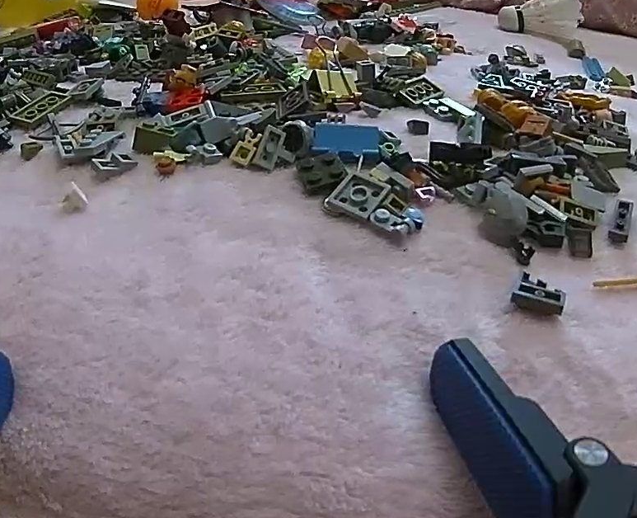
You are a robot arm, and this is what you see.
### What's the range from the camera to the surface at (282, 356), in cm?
11.9

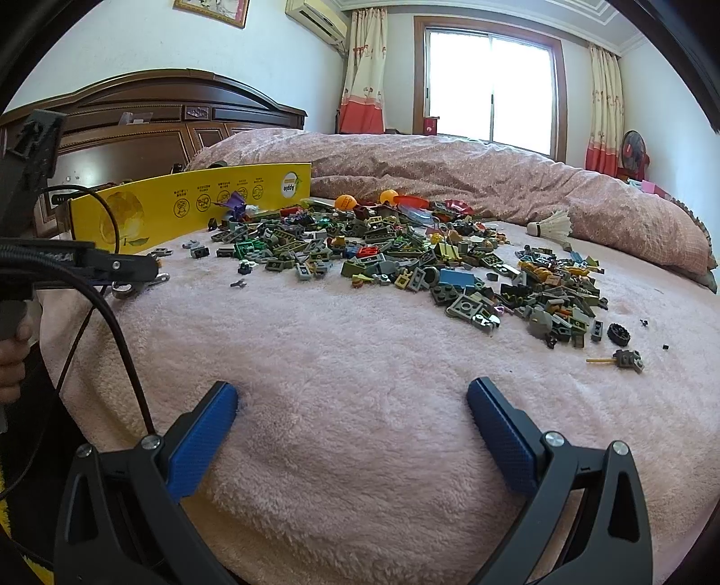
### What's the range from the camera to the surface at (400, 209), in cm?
47.7

